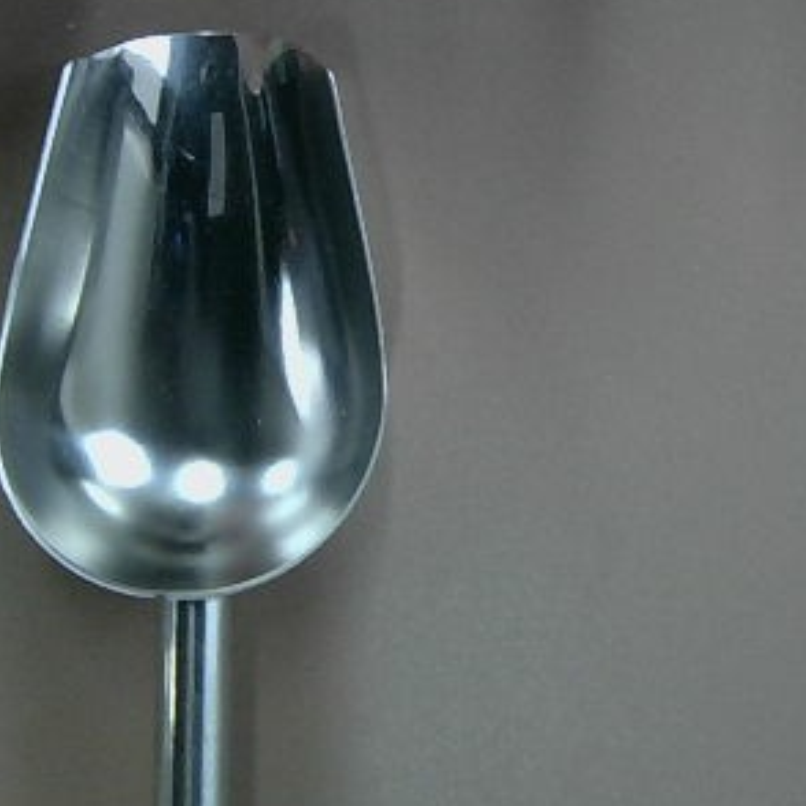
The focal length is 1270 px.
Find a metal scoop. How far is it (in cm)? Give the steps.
Location: (187, 404)
Edge pixels: (6, 489), (357, 489)
Apparent size = 357 − 6 = 351 px
True size ≈ 8.4 cm
Depth = focal length × true size / apparent size = 1270 × 8.4 / 351 = 30.4 cm
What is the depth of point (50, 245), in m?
0.319
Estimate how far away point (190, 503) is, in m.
0.319
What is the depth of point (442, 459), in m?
0.362
